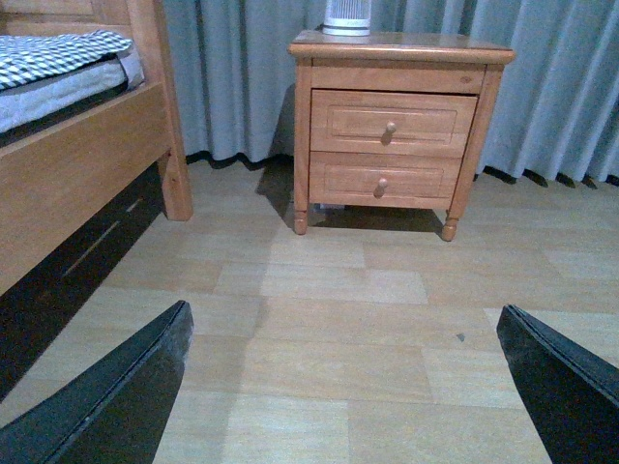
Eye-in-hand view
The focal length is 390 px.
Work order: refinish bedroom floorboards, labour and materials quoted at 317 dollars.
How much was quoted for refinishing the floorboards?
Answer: The quote was 317 dollars.
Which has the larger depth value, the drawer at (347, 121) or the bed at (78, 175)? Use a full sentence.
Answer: Of the drawer at (347, 121) and the bed at (78, 175), the one farther from the camera is the drawer.
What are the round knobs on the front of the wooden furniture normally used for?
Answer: Pulling the drawers open
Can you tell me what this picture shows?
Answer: A wooden nightstand with two closed drawers stands in front of blue-grey curtains, with part of a wooden bed on the left and a pale wood floor in front.
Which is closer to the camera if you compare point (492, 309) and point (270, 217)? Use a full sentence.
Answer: Between point (492, 309) and point (270, 217), the one more in the foreground is point (492, 309).
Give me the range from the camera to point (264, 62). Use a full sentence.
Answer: From where the picture was taken, point (264, 62) is about 117.8 centimetres away.
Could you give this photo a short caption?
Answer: A quiet bedroom corner with wooden furniture
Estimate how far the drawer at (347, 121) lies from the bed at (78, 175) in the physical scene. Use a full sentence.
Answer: As the crow flies, the bed at (78, 175) to the drawer at (347, 121) is 56.1 centimetres.
